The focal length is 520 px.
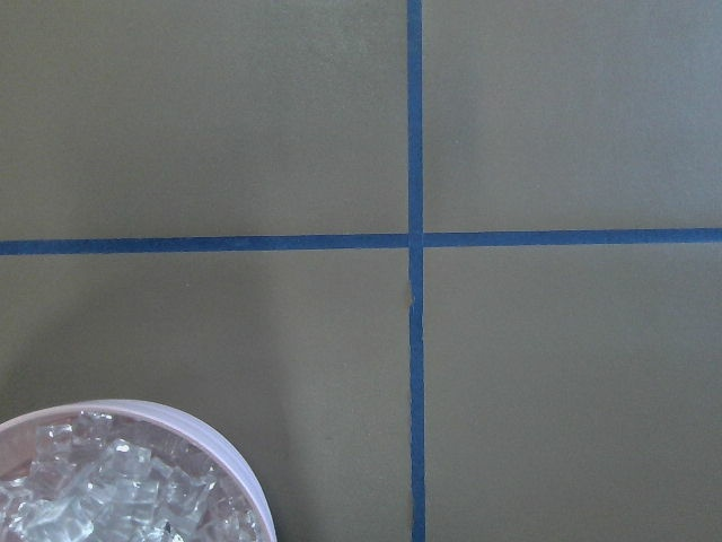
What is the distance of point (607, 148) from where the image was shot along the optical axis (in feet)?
1.208

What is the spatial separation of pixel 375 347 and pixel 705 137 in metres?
0.279

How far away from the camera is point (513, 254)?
1.214ft

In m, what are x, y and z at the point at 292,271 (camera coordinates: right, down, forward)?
(-0.049, 0.002, 0.365)

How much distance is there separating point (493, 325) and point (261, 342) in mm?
165

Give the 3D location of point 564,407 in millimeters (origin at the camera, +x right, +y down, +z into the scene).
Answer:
(146, 99, 376)

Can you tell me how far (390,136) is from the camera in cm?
36.3

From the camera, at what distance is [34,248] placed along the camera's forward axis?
35.9 centimetres

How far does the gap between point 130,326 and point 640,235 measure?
0.366 metres

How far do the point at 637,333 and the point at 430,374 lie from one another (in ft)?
0.501

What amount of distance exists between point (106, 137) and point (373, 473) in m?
0.300

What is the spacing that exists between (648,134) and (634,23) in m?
0.078

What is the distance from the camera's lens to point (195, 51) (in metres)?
0.356

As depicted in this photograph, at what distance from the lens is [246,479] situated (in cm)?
28.4

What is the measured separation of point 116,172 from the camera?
358mm

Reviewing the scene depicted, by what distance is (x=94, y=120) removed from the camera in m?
0.356

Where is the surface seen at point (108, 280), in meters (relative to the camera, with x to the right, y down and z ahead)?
(-0.176, 0.008, 0.362)

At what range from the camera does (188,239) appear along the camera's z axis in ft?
1.188

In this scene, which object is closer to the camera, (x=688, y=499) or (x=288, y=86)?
(x=288, y=86)
